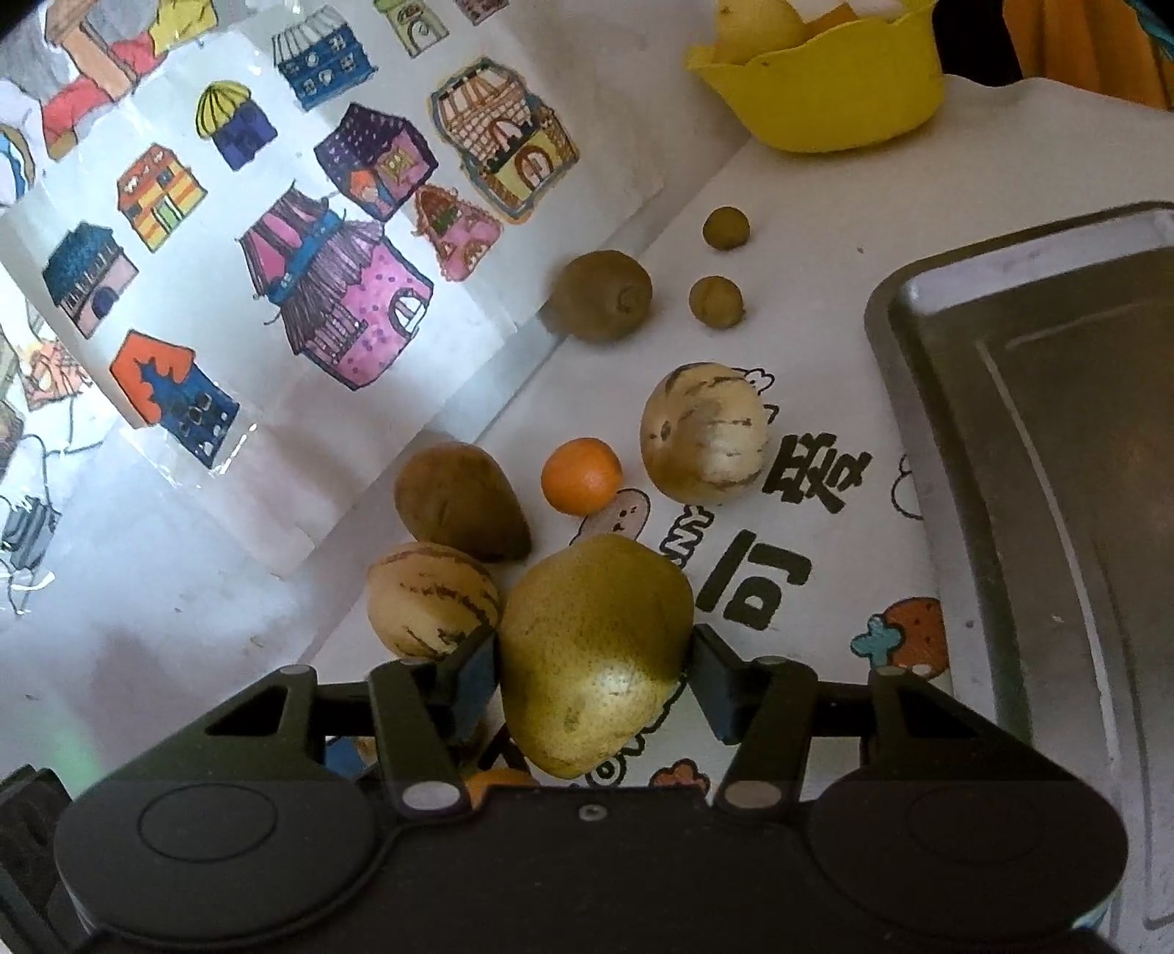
**Question:** How much is the width of the pear?
Options: 8.9 centimeters | 5.7 centimeters
**Answer:** 5.7 centimeters

**Question:** Could you estimate how far the metal tray is from the camera?
Options: 39.8 centimeters | 22.8 centimeters | 13.0 centimeters | 7.5 centimeters
**Answer:** 13.0 centimeters

**Question:** What is the true 3D distance from the pear at (595, 661) to the metal tray at (1028, 478)?
Options: 29.5 centimeters | 14.2 centimeters
**Answer:** 14.2 centimeters

